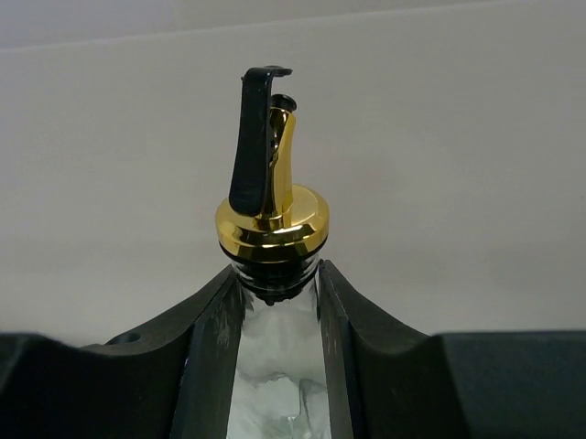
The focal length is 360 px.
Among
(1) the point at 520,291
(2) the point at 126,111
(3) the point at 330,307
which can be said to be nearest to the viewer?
(3) the point at 330,307

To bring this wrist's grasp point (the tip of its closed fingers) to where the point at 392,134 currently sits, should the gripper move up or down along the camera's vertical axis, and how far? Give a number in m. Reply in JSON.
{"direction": "up", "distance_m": 0.112}

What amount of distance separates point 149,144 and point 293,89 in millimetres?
194

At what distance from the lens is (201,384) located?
0.264 ft

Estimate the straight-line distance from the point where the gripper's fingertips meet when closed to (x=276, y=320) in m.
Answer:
0.026

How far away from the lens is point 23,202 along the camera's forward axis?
0.535 m

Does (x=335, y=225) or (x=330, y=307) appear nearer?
(x=330, y=307)

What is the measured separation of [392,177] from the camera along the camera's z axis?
0.411 meters

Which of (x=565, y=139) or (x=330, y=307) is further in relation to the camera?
(x=565, y=139)

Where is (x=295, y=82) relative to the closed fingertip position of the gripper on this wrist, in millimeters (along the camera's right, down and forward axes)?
(6, -163, 223)

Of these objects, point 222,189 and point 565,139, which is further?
point 222,189

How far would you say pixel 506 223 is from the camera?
0.418 metres

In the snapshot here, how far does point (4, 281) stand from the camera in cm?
66.3

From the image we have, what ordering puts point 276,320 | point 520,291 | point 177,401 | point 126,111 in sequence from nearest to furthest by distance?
point 177,401, point 276,320, point 126,111, point 520,291

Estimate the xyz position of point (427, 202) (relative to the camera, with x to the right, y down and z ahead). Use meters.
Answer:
(0.154, -0.023, 0.421)

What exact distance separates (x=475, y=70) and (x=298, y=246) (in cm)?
32.3

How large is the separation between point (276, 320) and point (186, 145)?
0.354 meters

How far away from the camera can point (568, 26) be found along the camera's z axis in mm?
305

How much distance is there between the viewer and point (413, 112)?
0.367 m

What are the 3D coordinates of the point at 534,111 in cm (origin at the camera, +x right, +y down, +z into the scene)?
(23.1, -10.7, 34.6)

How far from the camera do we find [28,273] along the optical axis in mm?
636

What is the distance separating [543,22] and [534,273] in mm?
289

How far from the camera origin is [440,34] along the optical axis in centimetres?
32.4

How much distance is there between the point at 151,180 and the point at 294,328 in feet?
1.310

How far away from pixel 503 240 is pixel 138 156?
1.507ft

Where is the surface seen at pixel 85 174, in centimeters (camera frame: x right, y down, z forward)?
(-28.2, -6.5, 48.4)

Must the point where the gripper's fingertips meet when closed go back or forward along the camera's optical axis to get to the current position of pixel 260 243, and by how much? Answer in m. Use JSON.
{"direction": "back", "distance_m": 0.050}
